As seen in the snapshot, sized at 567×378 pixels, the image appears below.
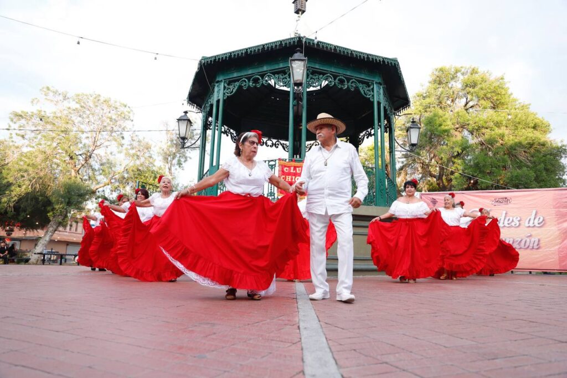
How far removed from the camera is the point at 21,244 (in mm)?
50656

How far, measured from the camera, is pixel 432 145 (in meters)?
24.5

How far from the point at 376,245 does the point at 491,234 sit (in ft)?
11.1

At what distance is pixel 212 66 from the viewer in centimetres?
1184

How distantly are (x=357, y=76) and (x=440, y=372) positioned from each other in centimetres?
1046

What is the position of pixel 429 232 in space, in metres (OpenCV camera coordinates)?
(2.80, 0.83, 7.56)

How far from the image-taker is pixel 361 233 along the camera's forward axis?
1024 cm

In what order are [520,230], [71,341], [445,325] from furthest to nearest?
[520,230] > [445,325] > [71,341]

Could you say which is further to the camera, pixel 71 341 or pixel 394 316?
pixel 394 316

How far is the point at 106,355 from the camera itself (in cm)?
206

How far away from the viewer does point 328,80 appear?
11.0 meters

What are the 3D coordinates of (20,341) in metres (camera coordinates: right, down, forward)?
(-1.53, 0.88, 2.30)

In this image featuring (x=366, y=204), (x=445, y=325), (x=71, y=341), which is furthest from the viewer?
(x=366, y=204)

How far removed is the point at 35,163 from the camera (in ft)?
81.0

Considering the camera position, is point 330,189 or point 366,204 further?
point 366,204

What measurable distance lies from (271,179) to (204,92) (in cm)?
945

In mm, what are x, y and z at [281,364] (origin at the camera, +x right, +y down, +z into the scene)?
(-12, 862, 1938)

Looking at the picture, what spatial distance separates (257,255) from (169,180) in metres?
3.63

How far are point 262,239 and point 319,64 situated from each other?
7819 millimetres

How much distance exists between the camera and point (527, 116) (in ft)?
80.0

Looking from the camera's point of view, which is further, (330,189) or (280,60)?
(280,60)

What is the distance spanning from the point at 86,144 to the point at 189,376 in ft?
95.7

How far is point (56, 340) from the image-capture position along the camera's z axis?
2.34 metres
